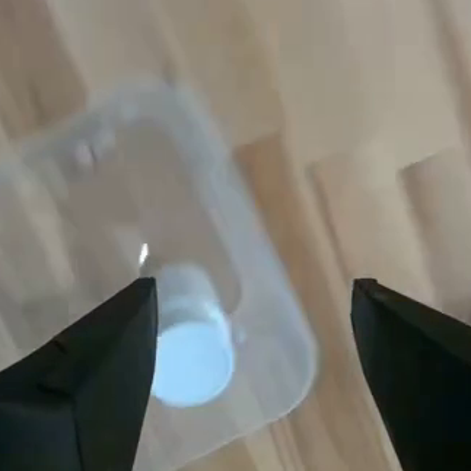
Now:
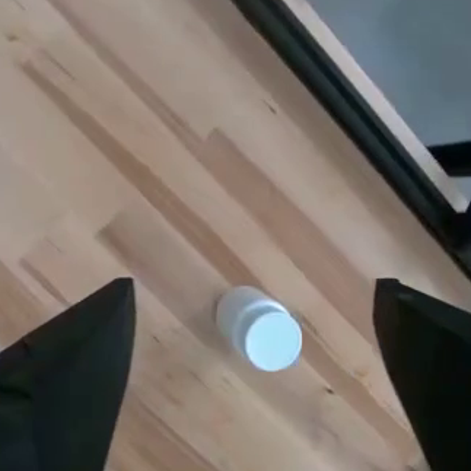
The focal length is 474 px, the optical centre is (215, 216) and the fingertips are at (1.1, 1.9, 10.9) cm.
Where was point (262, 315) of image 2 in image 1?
out of view
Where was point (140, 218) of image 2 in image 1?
[452, 172]
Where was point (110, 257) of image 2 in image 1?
[401, 204]
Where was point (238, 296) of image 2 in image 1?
out of view
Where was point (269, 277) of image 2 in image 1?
out of view
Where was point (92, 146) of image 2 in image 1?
[441, 64]
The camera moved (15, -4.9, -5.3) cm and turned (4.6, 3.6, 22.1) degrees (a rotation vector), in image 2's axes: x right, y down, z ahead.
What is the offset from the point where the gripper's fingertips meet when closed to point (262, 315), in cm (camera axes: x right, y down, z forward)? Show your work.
Match in image 1: out of view, so can't triangulate
Estimated depth ≈ 27.0 cm
Right of the camera = (x - centre x) × depth / focal length = (262 - 215) × 27.0 / 474 = 2.7 cm
Down from the camera = (y - centre y) × depth / focal length = (315 - 216) × 27.0 / 474 = 5.6 cm
Offset = (right, down, depth) - fingertips = (2.7, 5.6, 27.0) - (1.1, 1.9, 10.9) = (1.6, 3.7, 16.1) cm
If I closed now, would that point be between the fingertips? no
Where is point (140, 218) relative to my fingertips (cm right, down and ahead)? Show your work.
Match in image 1: (452, 172)
Lens distortion: small
Without the rotation = (452, 172) rotated by (-4.6, -3.6, -22.1) degrees = (389, 133)
Shift in x = 389 - 140 = 249 px
Pixels from centre = 389 - 215 = 174 px
Depth = (focal length × move right - pixels from centre × move ahead) / shift = (474 × 15 - 174 × (-5.3)) / 249 = (7110 - (-922.2)) / 249 = 8032.2 / 249 = 32.3 cm
Right of the camera = (x - centre x) × depth / focal length = (140 - 215) × 32.3 / 474 = -5.1 cm
Down from the camera = (y - centre y) × depth / focal length = (218 - 216) × 32.3 / 474 = 0.1 cm
Offset = (right, down, depth) - fingertips = (-5.1, 0.1, 32.3) - (1.1, 1.9, 10.9) = (-6.2, -1.8, 21.4) cm
If I closed now, would that point be between the fingertips? no
